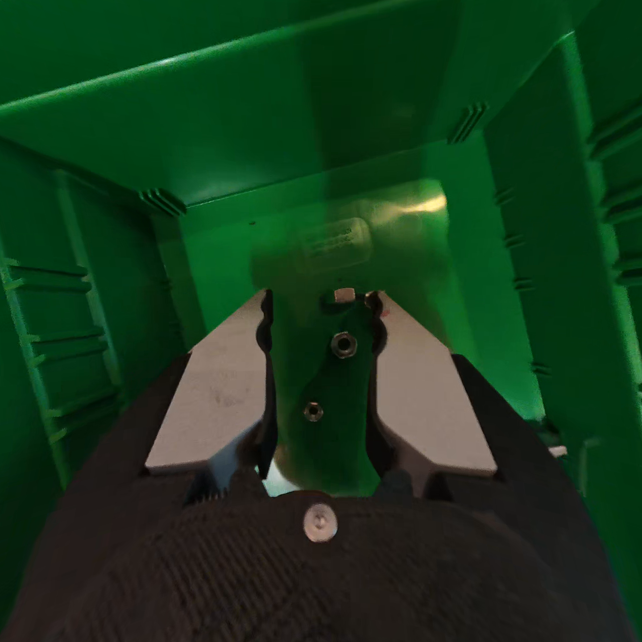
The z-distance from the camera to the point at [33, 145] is 98 millimeters.
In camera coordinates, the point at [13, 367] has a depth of 84 millimeters.
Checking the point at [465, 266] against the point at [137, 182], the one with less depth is the point at [137, 182].
